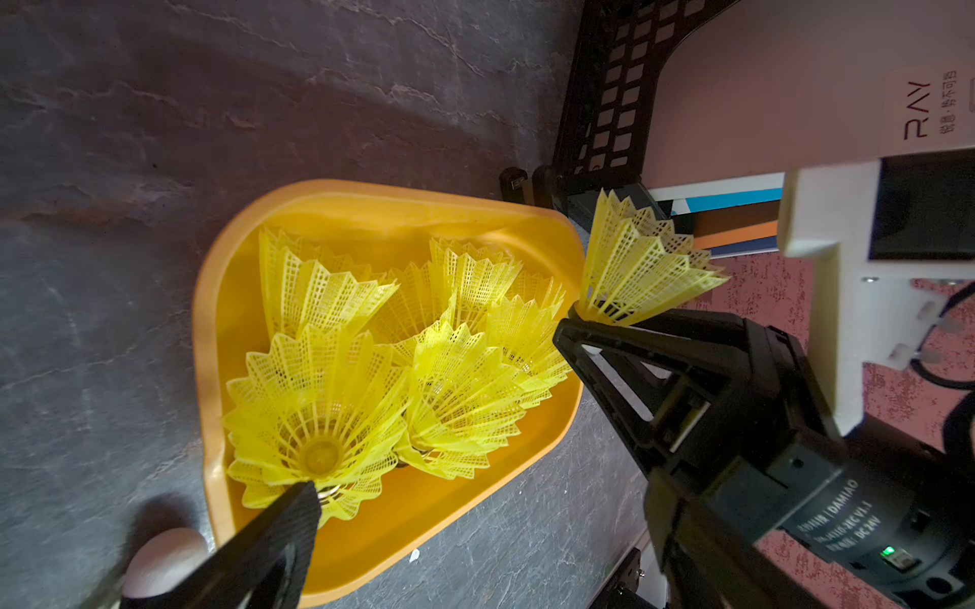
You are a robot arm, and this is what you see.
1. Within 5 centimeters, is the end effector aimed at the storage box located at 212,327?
no
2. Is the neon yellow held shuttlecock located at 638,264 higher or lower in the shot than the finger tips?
higher
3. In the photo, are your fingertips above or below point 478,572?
above
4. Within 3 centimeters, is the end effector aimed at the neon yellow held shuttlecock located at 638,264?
no
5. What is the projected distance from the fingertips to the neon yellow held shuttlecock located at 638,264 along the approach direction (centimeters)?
7.9 centimeters
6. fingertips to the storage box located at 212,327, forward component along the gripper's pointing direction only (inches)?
1.2 inches
